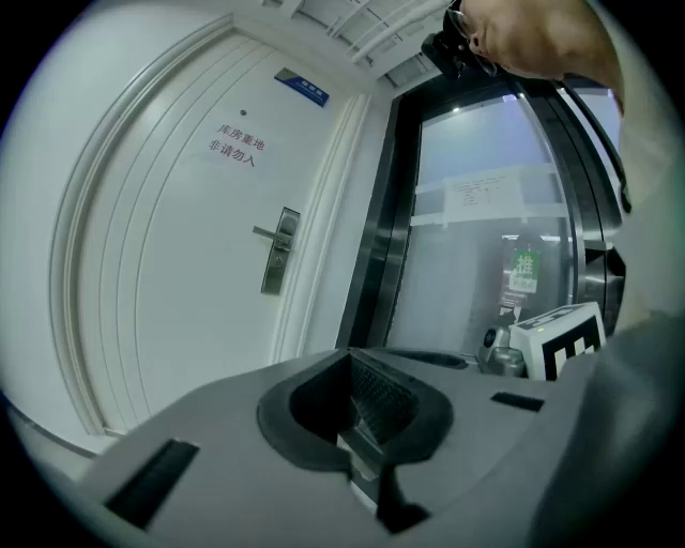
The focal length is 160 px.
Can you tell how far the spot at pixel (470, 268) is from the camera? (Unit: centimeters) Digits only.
56.9
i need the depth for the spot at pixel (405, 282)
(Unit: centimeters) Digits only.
73.1
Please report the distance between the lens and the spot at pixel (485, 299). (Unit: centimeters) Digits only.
50.7
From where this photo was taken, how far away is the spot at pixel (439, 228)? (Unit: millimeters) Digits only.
686
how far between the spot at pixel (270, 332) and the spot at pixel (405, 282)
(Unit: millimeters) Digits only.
625
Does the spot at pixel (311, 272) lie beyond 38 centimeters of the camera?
Yes.
